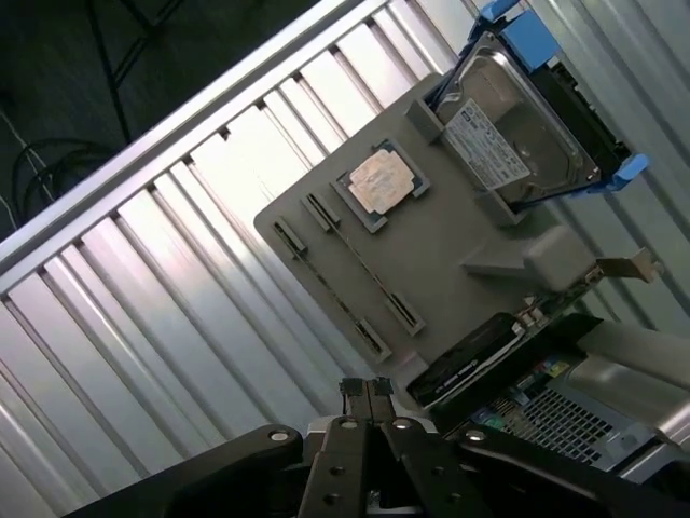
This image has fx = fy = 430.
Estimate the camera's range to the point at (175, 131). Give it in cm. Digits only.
36.6
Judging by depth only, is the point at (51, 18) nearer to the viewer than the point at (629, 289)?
Nope
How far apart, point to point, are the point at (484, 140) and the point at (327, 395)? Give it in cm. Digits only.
24.2
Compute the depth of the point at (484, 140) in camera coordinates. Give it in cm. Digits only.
28.9
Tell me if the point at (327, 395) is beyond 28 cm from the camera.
Yep
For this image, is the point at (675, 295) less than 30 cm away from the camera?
Nope
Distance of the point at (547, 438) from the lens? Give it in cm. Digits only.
27.4
